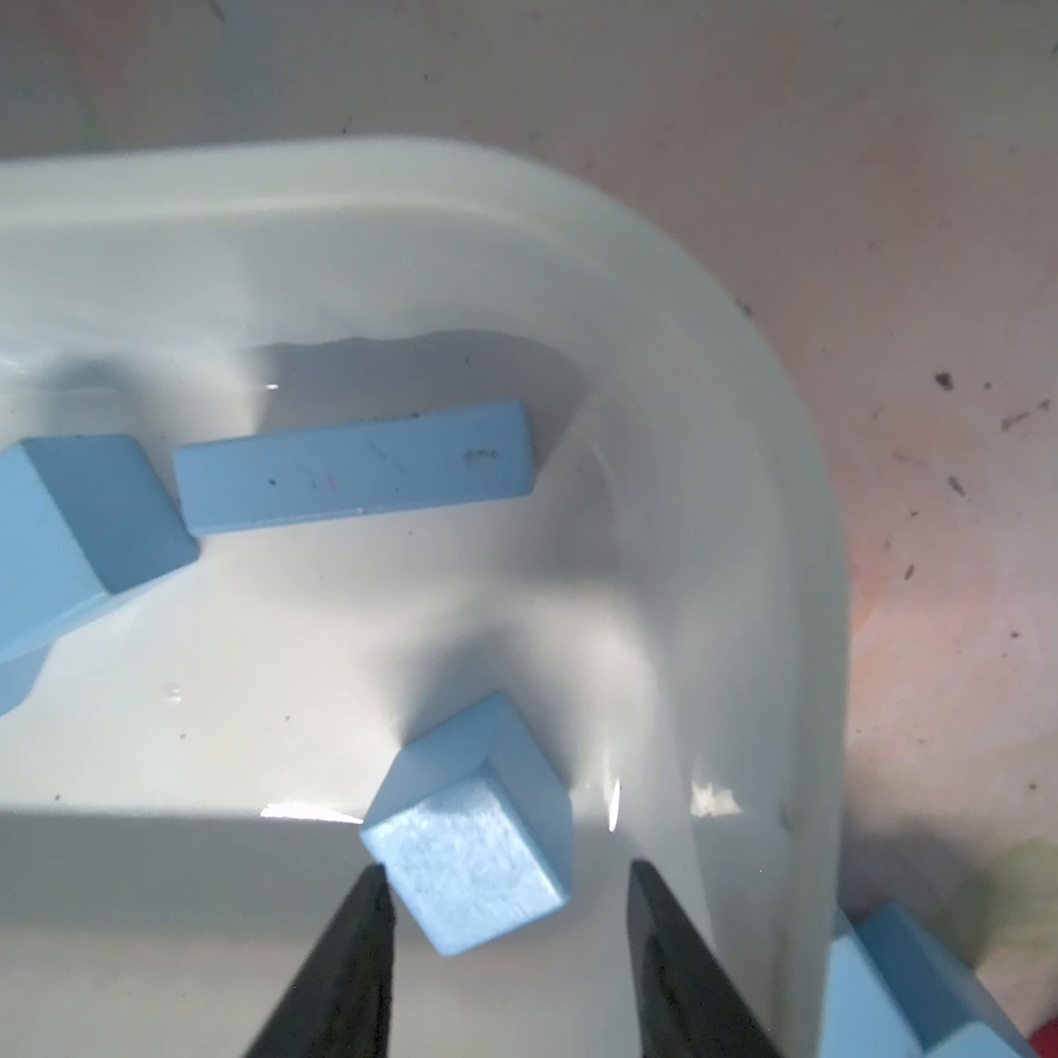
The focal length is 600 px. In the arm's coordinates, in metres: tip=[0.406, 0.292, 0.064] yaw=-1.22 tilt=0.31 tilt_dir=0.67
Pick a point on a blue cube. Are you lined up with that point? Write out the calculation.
Blue cube: at (468, 843)
Where the gripper would land: (507, 829)
Gap right in the image ~ -0.006 m
Gap up in the image ~ -0.003 m
Image right, in the arm's axes = (cos(yaw), sin(yaw)) = (cos(-1.22), sin(-1.22)) = (0.344, -0.939)
Image up, in the arm's axes = (-sin(yaw), cos(yaw)) = (0.939, 0.344)
Move = gap right * image right + gap up * image up = -0.006 * (0.344, -0.939) + (-0.003) * (0.939, 0.344) = (-0.005, 0.005) m
Target = tip + move = (0.406, 0.292) + (-0.005, 0.005) = (0.401, 0.297) m
Length of the move = sqrt((-0.005)**2 + 0.005**2) = 0.007 m
Lined up (within 0.02 m)? 0.007 < 0.02, so yes
